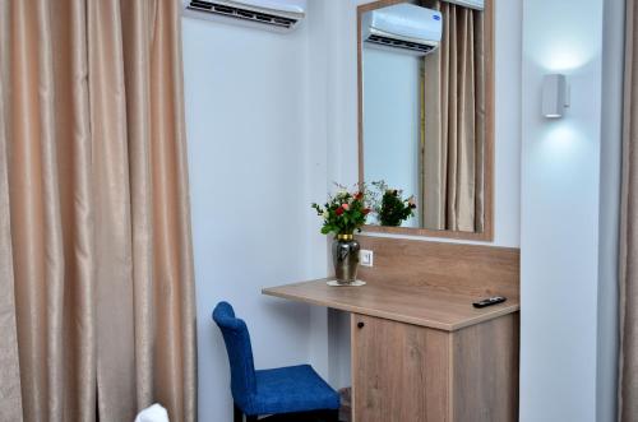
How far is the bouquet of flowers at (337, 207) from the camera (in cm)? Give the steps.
Opposite edges: (311, 207), (369, 207)
True size parallel to the image plane ≈ 26.9 cm
Size in the image = 369 - 311 = 58 px
Focal length ≈ 640 px
Depth = focal length * true size / size in the image = 640 * 26.9 / 58 = 296.8 cm
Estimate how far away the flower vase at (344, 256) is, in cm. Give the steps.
Opposite edges: (346, 234), (346, 284)
True size parallel to the image plane ≈ 23.4 cm
Size in the image = 284 - 234 = 50 px
Depth = focal length * true size / size in the image = 640 * 23.4 / 50 = 299.5 cm
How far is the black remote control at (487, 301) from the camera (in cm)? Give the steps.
Opposite edges: (472, 305), (506, 297)
True size parallel to the image plane ≈ 13.4 cm
Size in the image = sqrt((506 - 472)^2 + (305 - 297)^2) = 35 px
Depth = focal length * true size / size in the image = 640 * 13.4 / 35 = 245.0 cm
